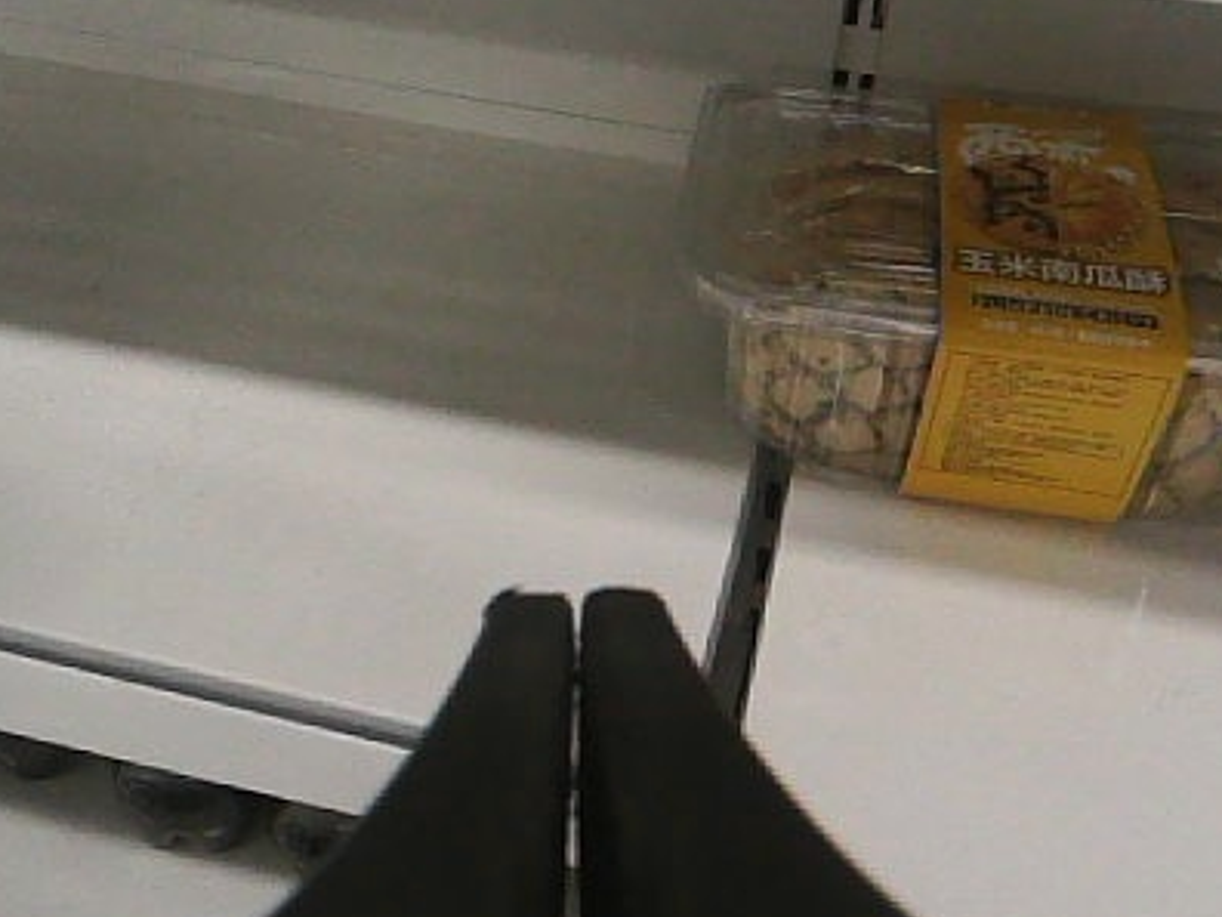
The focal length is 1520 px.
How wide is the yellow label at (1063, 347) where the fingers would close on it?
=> 7.2 centimeters
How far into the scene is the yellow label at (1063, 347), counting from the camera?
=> 46.1 centimeters
